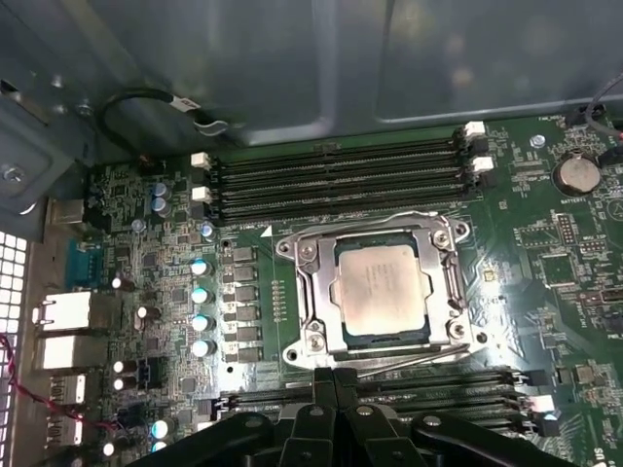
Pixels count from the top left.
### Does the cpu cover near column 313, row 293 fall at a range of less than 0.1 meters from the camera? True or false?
False.

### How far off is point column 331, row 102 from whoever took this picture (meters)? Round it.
0.20 meters.

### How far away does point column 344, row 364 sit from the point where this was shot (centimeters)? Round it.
19 centimeters.

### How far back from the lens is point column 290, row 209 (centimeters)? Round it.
21 centimeters.

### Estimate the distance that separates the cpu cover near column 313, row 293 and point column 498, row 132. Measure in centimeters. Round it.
14 centimeters.

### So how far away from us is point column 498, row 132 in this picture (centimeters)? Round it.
22 centimeters.

